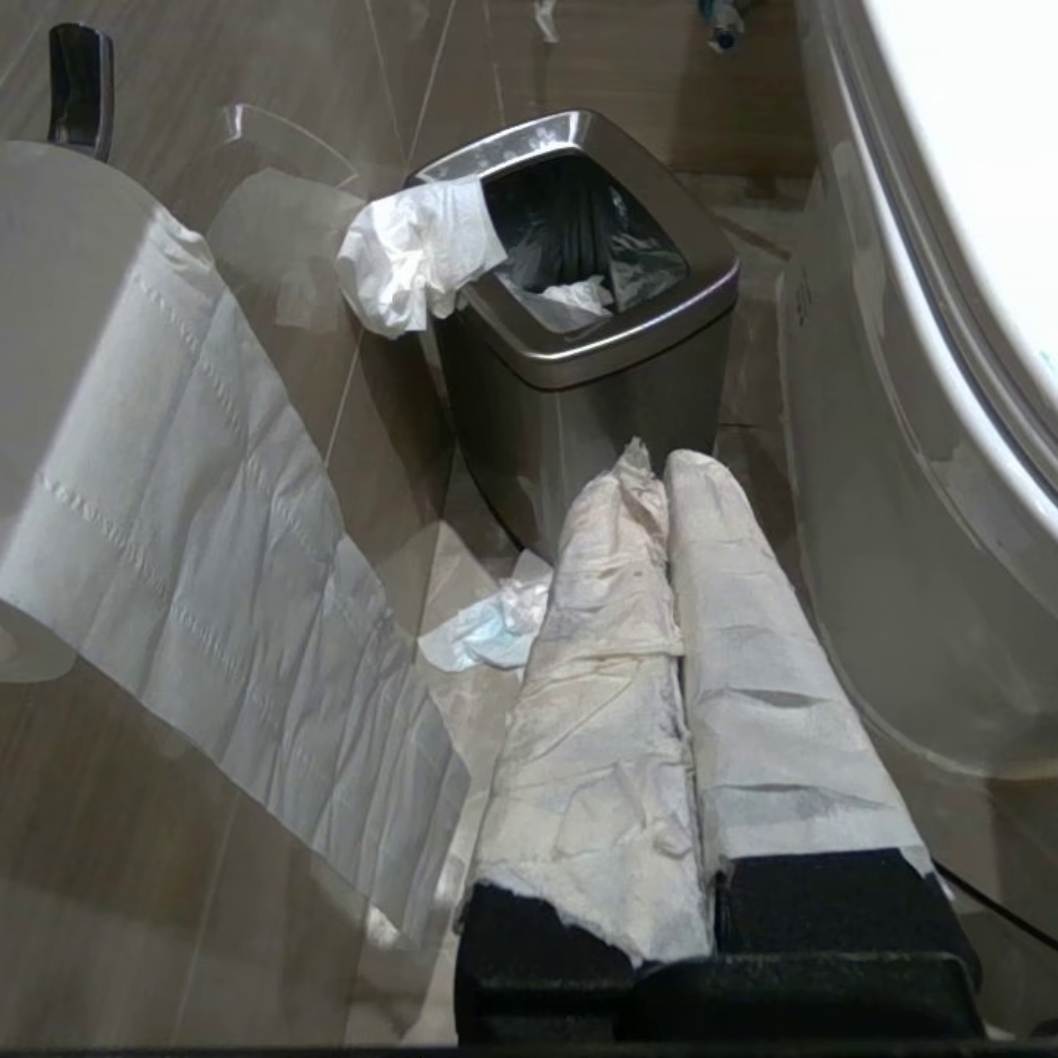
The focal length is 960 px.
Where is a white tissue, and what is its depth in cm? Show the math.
Position in the image: (423, 247)
Edges: (342, 285), (494, 232)
Span in the image = √((494 − 342)² + (285 − 232)²) = 161 px
True span ≈ 10.4 cm
Distance from the camera = focal length × true span / span in the image = 960 × 10.4 / 161 = 62.0 cm
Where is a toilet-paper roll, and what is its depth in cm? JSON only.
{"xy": [38, 450], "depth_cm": 18.3}
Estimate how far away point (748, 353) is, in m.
0.983
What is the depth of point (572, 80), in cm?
104.9
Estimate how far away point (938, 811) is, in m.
0.696
